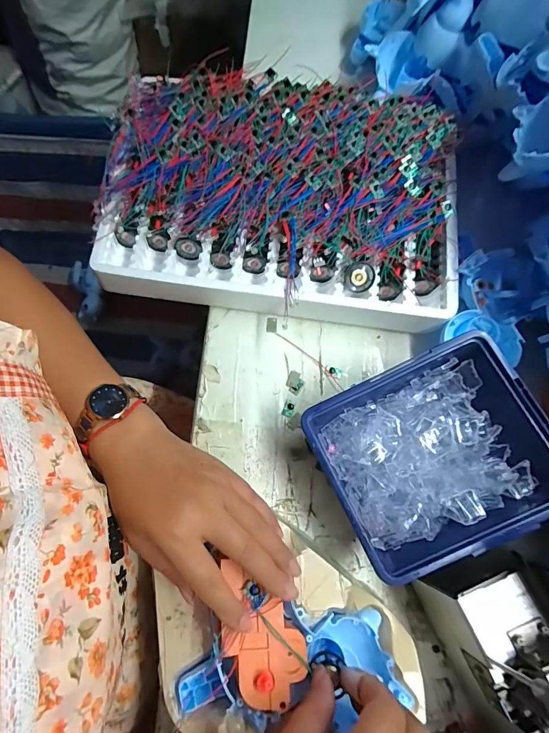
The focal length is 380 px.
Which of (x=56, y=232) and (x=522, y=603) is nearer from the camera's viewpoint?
(x=522, y=603)

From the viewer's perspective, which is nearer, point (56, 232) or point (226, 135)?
point (226, 135)

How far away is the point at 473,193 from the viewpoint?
47.8cm

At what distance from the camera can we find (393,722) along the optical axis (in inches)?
8.52

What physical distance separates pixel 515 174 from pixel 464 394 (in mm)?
196

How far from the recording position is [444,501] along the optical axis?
0.32m

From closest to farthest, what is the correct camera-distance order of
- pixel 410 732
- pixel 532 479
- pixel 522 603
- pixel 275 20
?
1. pixel 410 732
2. pixel 522 603
3. pixel 532 479
4. pixel 275 20

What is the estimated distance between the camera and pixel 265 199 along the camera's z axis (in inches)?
14.84

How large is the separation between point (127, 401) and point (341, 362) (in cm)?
21.6

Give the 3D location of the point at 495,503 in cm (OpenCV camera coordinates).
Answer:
(16.6, 11.0, 32.1)

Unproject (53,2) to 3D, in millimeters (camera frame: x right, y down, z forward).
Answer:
(-444, -708, 723)

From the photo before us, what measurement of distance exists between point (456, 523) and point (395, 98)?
0.40 meters

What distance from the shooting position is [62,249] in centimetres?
110.1

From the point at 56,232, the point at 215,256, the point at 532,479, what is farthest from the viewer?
the point at 56,232

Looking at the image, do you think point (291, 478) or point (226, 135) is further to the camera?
point (226, 135)

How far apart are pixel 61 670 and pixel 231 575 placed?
115 millimetres

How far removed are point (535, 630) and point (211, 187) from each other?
0.43 meters

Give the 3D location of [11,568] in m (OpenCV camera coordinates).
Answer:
(-0.129, 0.098, 0.160)

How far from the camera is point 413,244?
40.7cm

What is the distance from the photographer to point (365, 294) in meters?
0.38

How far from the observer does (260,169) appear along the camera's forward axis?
38.0cm

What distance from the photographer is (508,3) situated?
406 mm

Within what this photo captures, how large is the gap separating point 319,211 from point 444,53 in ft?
0.75
